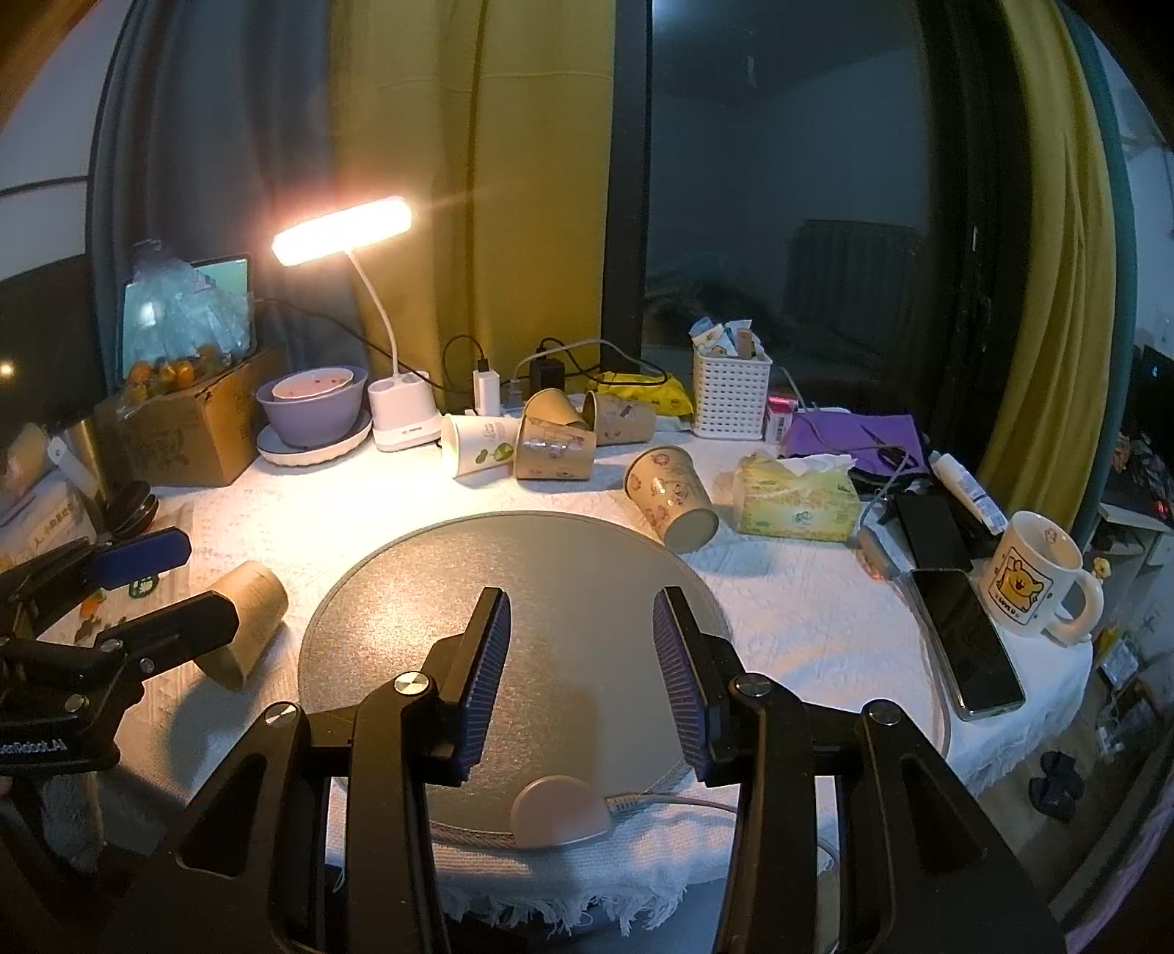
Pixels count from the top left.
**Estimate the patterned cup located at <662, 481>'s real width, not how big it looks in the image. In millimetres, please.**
58 mm

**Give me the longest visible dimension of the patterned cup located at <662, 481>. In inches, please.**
3.9 in

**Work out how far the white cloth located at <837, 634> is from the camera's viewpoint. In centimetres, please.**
29.7 cm

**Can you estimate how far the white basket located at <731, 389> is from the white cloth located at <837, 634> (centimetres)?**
36.7 cm

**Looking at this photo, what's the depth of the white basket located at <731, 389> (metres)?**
0.574 m

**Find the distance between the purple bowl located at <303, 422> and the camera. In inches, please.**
19.5 in

